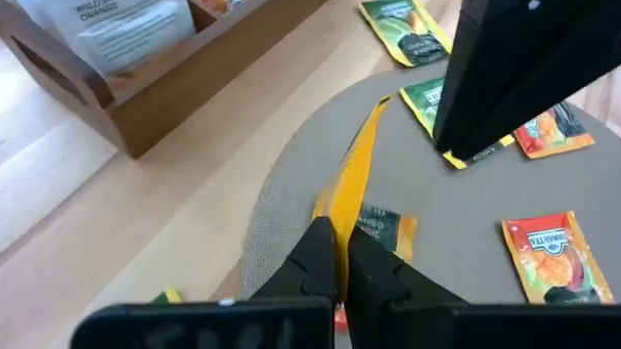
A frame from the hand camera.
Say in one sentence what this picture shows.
A black gripper holds a yellow sachet above a round grey mat with other colourful sachets on a wooden surface.
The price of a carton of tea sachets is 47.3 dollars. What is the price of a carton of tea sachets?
A carton of tea sachets costs 47.3 dollars.
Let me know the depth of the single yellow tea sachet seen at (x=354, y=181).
Maybe 11 cm.
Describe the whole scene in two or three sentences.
Several small green, yellow, orange and red sachets lie on and around a round grey mat on a light wooden surface. A black gripper in the foreground holds a yellow sachet on edge. At the upper left is a brown wooden box with pale packets inside.
